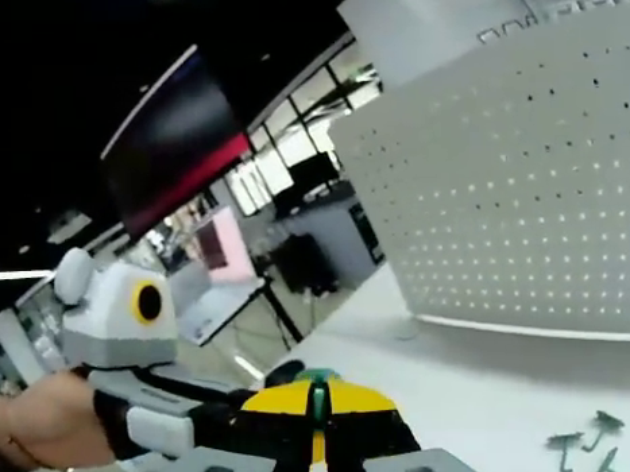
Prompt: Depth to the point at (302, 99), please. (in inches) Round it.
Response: roughly 169 inches

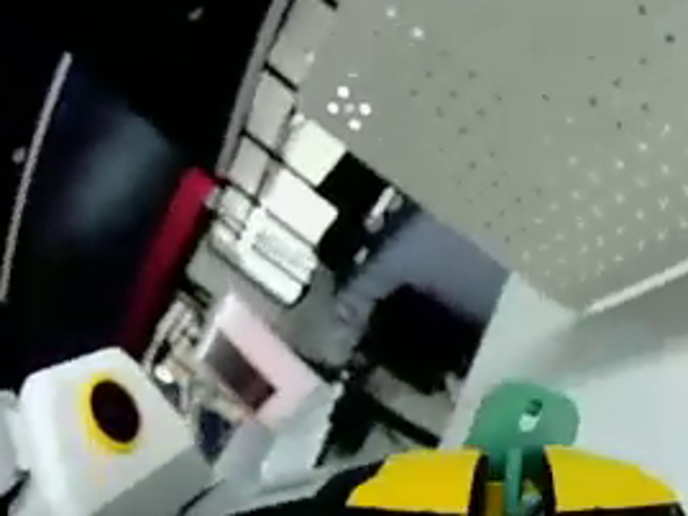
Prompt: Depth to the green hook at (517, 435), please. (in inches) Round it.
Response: roughly 5 inches

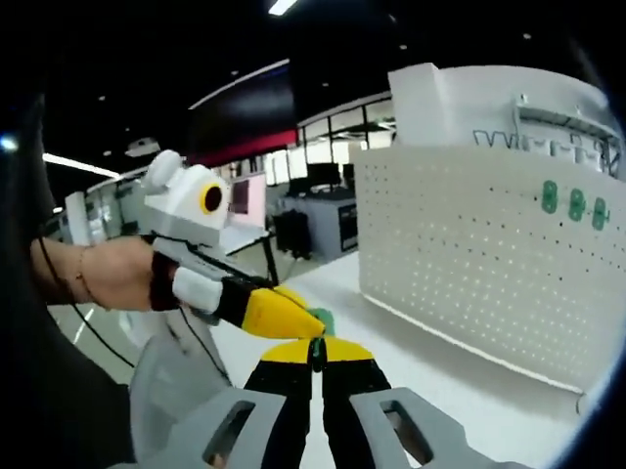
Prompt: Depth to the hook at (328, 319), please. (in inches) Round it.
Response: roughly 5 inches

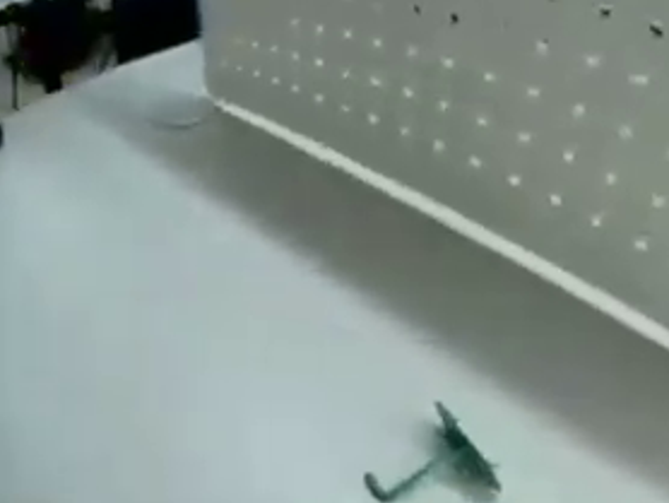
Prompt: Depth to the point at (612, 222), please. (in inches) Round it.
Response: roughly 9 inches

